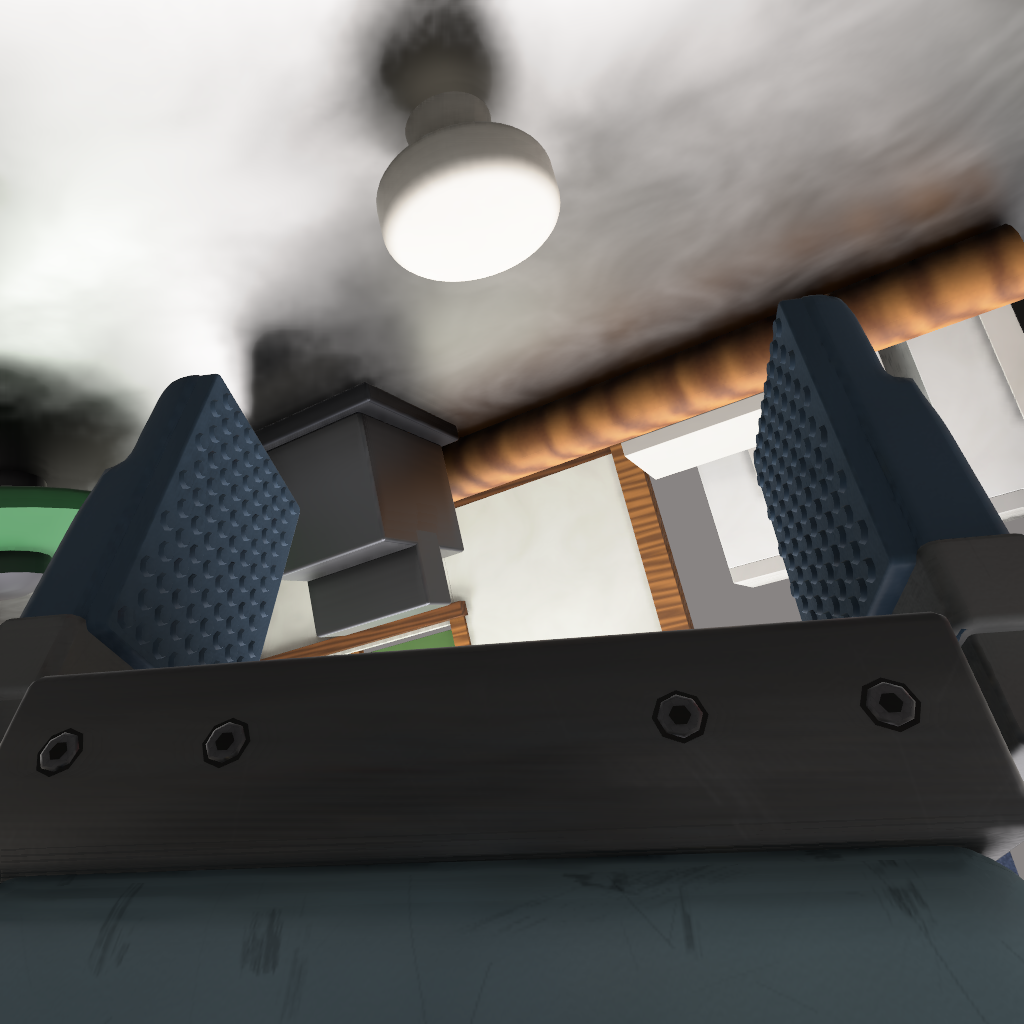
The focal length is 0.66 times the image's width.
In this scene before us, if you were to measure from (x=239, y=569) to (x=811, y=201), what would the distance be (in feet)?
0.835

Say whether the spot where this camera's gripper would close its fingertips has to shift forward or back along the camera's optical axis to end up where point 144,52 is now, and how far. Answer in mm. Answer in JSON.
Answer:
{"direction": "forward", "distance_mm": 20}

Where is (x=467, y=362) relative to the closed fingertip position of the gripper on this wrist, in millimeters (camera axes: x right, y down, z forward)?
(-20, -54, 200)

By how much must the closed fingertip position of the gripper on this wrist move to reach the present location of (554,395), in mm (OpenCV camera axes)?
(26, -49, 266)

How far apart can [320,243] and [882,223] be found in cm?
23.5

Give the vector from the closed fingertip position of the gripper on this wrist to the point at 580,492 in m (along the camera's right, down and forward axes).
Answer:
(0.356, -0.084, 3.440)

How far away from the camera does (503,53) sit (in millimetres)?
171

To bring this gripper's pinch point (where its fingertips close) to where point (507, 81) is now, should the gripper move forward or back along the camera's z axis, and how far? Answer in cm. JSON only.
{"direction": "forward", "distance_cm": 4.9}

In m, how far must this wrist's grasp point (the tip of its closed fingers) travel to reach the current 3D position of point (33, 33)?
0.126

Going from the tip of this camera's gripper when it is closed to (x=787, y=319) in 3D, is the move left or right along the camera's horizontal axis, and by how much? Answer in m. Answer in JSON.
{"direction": "right", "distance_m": 0.044}

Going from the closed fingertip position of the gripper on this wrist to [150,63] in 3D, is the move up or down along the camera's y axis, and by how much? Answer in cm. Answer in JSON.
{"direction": "up", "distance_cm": 8.2}

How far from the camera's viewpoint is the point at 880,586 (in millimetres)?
80

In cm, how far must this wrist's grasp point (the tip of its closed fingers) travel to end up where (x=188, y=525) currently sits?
5.7

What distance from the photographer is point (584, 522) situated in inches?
139.47

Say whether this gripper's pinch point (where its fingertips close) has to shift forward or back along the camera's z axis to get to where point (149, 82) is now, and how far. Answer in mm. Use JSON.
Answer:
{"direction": "forward", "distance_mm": 27}

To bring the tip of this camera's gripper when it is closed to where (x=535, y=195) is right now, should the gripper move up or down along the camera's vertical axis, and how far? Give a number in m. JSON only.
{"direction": "up", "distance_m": 0.062}

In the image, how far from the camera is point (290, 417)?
338 mm

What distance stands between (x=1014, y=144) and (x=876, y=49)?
0.106m

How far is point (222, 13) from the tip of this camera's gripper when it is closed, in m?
0.107

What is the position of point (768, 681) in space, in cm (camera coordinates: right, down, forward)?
(2.3, 1.5, 6.2)
